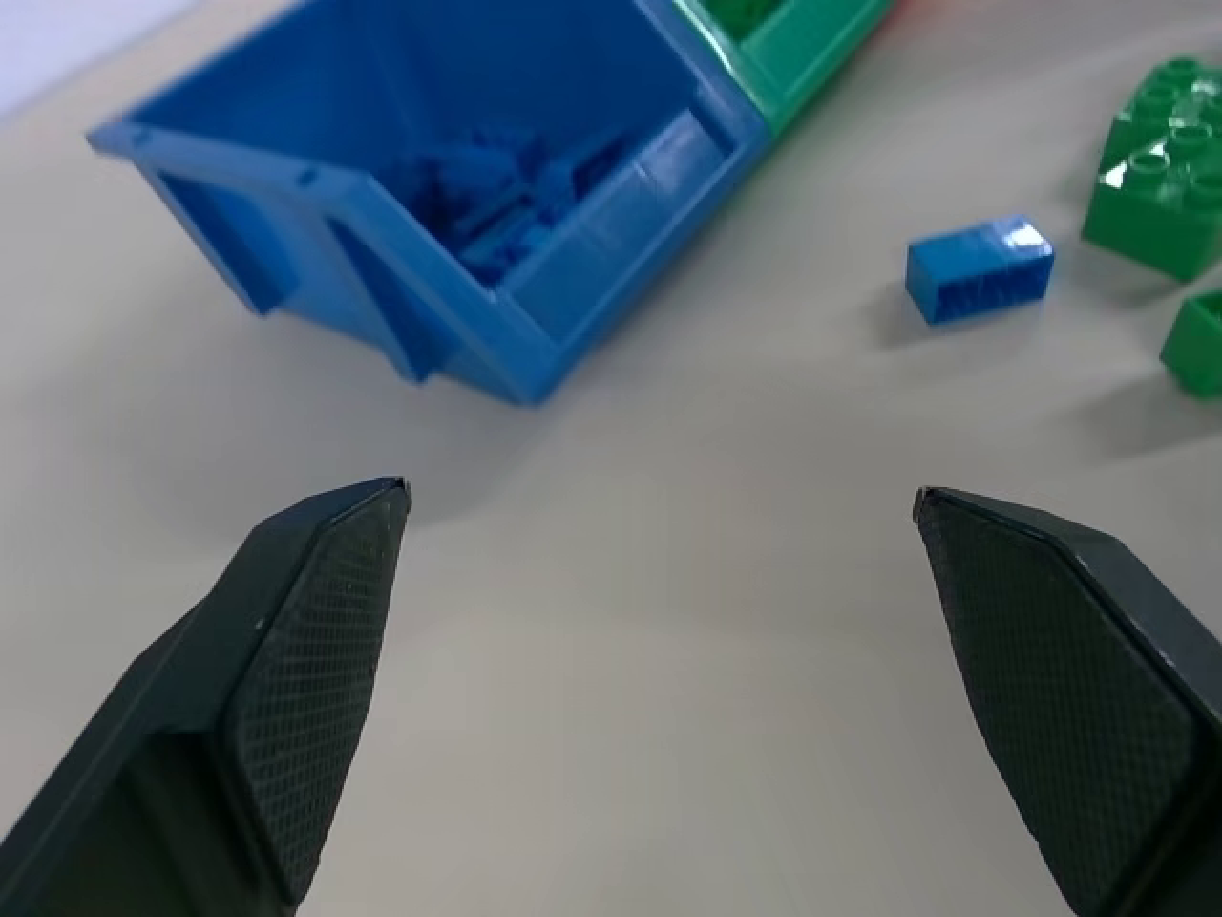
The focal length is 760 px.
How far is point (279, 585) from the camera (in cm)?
6.7
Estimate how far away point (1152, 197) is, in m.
0.19
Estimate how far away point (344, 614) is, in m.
0.08
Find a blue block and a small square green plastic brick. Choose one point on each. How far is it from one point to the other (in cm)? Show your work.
Blue block: pixel (990, 266), depth ≈ 19.6 cm
Small square green plastic brick: pixel (1194, 342), depth ≈ 16.7 cm
Offset in the image plane ≈ 4.0 cm
Depth offset = 19.6 - 16.7 = 2.9 cm
Straight-line distance = √(offset in the image plane² + depth offset²) = √(4.0² + 2.9²) = 4.9 cm
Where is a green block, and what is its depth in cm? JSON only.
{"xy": [778, 46], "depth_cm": 24.0}
